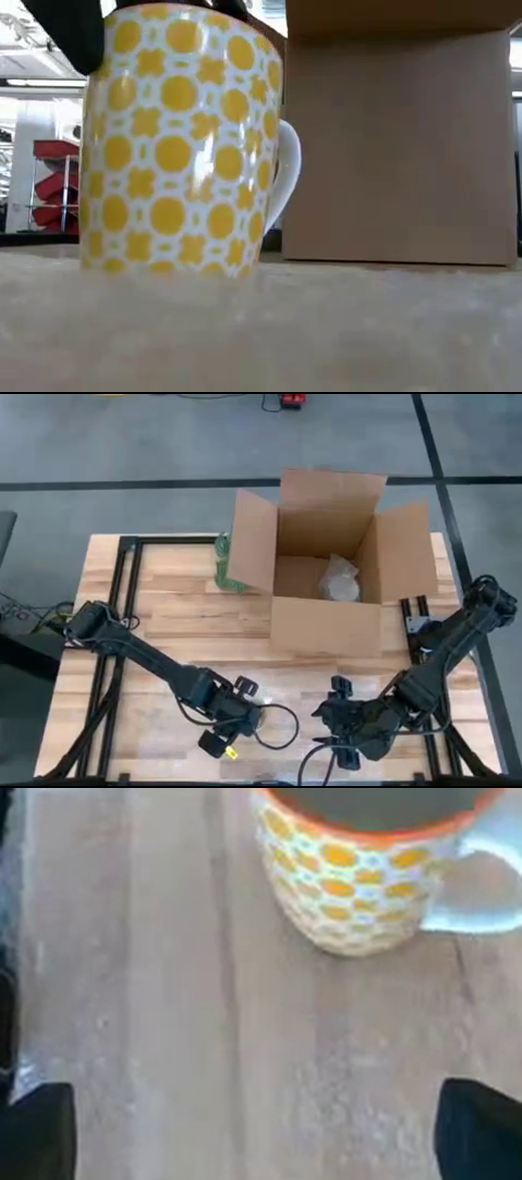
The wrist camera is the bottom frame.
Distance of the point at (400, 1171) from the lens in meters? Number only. 0.291
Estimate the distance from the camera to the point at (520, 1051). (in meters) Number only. 0.306
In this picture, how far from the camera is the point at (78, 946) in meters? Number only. 0.347
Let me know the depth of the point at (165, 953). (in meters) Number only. 0.341
